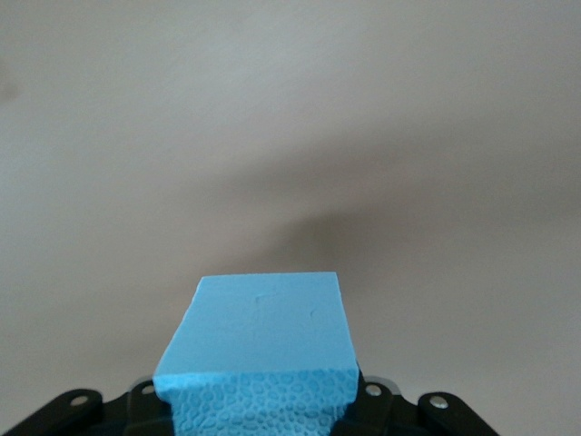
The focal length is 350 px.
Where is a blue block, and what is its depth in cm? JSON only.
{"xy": [259, 361], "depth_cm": 10.6}
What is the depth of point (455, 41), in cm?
27.3
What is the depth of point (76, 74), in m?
0.279
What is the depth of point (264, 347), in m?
0.113
